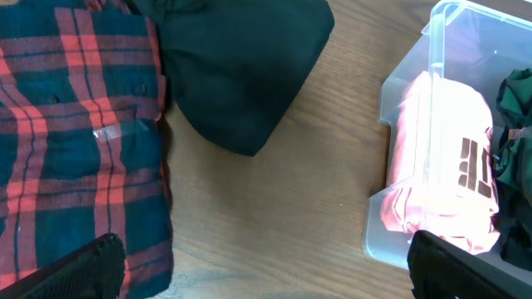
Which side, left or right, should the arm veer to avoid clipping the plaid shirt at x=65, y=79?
right
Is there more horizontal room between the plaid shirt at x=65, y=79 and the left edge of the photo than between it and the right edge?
no
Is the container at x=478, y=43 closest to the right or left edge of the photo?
right
